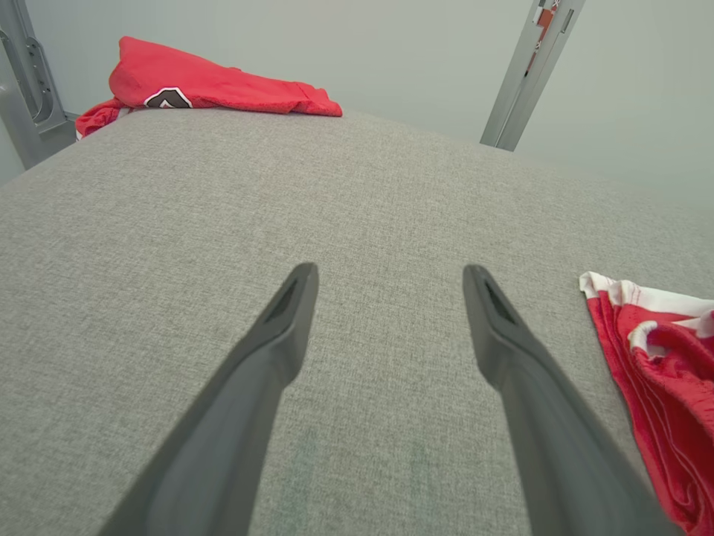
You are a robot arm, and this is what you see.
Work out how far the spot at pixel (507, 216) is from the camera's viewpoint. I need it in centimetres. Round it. Close to 29 cm.
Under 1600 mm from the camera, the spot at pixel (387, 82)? yep
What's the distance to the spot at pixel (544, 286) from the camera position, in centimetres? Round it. About 23 cm.
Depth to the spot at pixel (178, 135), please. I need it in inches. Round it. I'd say 13 in.
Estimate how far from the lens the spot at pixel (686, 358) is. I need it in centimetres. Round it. Estimated at 18 cm.
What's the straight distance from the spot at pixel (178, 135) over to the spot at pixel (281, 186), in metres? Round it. 0.12 m or so.
